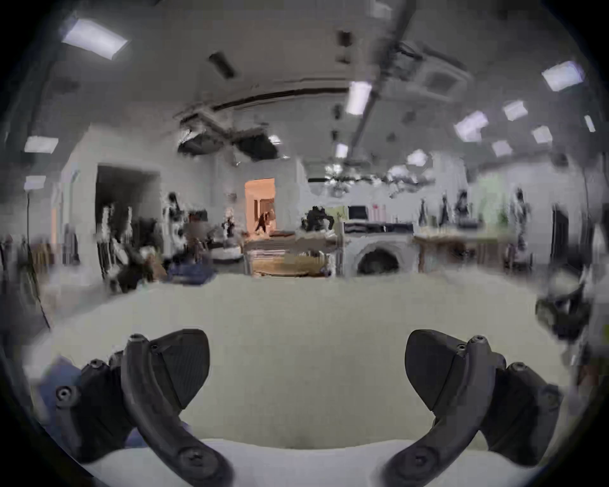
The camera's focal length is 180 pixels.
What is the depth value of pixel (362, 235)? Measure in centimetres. Looks like 128.7 cm.
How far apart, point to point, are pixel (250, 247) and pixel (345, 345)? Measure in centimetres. They're about 126.0 cm apart.
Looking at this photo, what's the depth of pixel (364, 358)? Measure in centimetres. It's roughly 35.1 cm from the lens.
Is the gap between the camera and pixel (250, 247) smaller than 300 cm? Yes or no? yes
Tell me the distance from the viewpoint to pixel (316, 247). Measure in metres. The camera is 1.447 m from pixel (316, 247).
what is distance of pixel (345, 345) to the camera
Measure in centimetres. Approximately 40.5 cm.
